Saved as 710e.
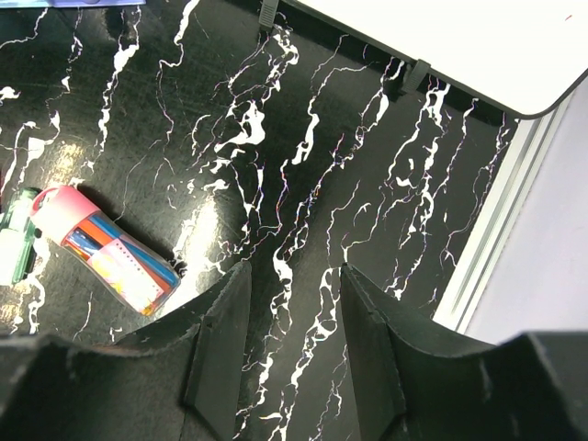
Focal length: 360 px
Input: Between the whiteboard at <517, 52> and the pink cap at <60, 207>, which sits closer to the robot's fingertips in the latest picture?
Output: pink cap
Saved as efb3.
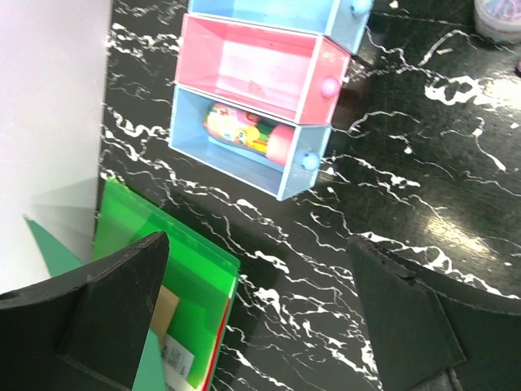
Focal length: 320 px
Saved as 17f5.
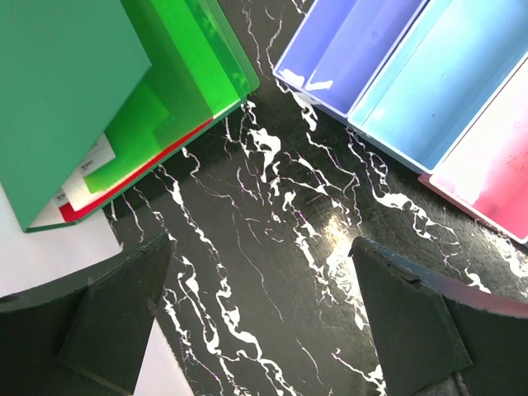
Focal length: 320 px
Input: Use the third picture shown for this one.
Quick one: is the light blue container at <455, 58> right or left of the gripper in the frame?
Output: right
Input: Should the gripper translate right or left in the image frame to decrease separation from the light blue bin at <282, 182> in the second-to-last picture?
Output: right
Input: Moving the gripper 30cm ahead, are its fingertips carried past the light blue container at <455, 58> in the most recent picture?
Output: yes
